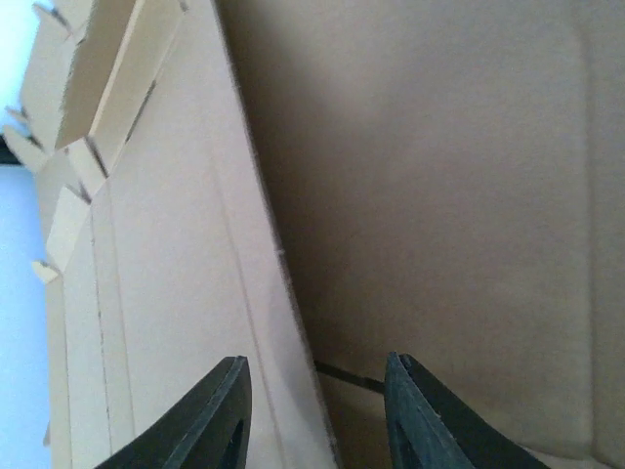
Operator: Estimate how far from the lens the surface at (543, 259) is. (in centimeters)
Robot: Approximately 8 centimeters.
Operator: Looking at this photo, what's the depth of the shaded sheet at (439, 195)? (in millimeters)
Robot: The shaded sheet at (439, 195) sits about 101 millimeters away.
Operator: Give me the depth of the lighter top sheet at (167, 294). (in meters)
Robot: Estimated at 0.19 meters.
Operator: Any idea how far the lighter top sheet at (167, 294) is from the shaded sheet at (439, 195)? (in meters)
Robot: I get 0.15 meters.
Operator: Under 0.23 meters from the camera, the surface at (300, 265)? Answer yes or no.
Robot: Yes
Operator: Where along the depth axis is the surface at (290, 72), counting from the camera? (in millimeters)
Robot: The surface at (290, 72) sits about 135 millimeters away.
